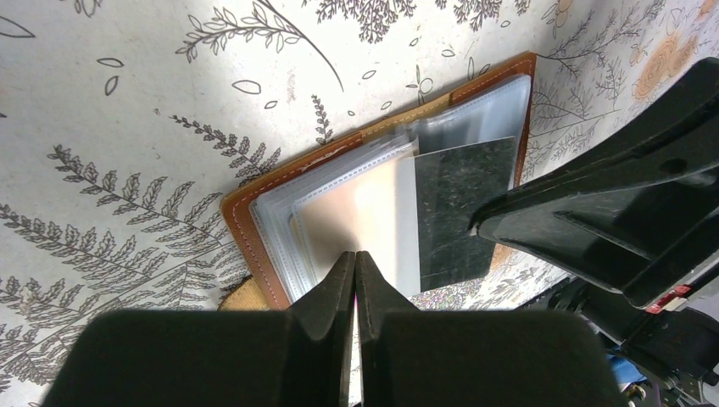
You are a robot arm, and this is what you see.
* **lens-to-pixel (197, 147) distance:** 11 cm.
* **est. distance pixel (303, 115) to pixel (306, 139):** 1 cm.
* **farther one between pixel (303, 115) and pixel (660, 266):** Pixel (660, 266).
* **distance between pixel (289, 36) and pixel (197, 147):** 4 cm.
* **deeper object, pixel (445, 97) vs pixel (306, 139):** Pixel (445, 97).
